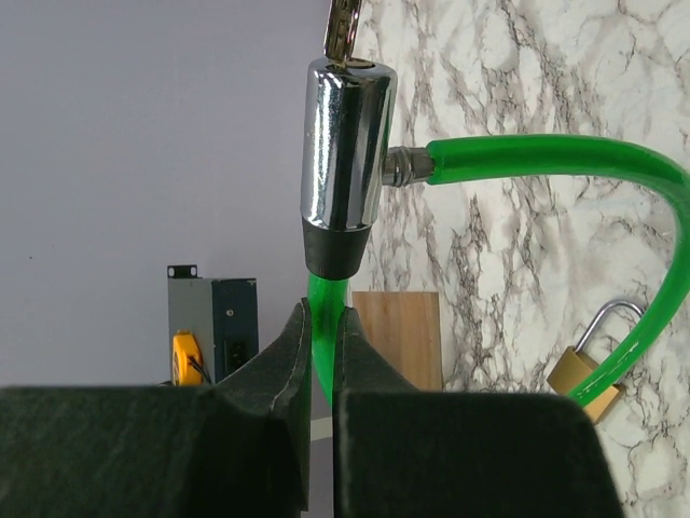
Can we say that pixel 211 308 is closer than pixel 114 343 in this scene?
Yes

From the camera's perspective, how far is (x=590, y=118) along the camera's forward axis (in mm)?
384

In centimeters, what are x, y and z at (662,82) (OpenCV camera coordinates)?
(25.1, -14.5, 33.3)

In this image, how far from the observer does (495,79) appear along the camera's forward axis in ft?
1.577

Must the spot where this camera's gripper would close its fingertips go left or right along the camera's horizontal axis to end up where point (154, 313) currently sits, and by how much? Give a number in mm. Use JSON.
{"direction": "left", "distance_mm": 288}

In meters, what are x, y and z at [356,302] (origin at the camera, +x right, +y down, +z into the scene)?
(0.015, 0.068, 0.755)

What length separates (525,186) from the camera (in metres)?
0.449

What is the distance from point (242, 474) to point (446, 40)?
608 millimetres

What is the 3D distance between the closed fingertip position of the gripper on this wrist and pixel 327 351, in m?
0.014

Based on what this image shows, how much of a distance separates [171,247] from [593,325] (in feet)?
1.891

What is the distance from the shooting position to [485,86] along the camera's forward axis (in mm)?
494

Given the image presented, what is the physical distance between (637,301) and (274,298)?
0.540 meters

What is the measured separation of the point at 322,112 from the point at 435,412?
83mm

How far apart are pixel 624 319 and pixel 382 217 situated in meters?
0.401

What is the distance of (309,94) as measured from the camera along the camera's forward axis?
101 millimetres

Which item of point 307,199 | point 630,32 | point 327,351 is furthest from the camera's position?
point 630,32

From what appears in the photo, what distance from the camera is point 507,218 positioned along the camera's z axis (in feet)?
1.547

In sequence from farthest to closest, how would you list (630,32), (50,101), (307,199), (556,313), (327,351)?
(50,101)
(556,313)
(630,32)
(327,351)
(307,199)

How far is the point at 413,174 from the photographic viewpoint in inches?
4.65

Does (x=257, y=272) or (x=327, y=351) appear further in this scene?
(x=257, y=272)

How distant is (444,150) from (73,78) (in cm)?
68.8

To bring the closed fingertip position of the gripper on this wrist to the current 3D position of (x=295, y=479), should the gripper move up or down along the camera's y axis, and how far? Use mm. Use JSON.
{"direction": "down", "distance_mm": 25}

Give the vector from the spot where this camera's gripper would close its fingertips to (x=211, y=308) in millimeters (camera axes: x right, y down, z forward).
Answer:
(-117, 21, 233)

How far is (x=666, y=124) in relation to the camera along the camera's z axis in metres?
0.331

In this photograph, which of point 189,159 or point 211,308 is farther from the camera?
point 189,159

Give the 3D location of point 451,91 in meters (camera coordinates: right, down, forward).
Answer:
(0.134, -0.225, 0.546)

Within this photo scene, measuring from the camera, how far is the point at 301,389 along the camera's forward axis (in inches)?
3.43
